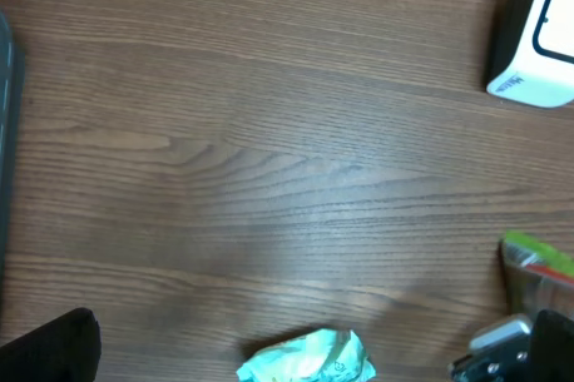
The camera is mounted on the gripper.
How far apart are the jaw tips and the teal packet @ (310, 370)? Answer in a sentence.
From the fingertips, the distance to the teal packet @ (310, 370) comes to 28.3 centimeters.
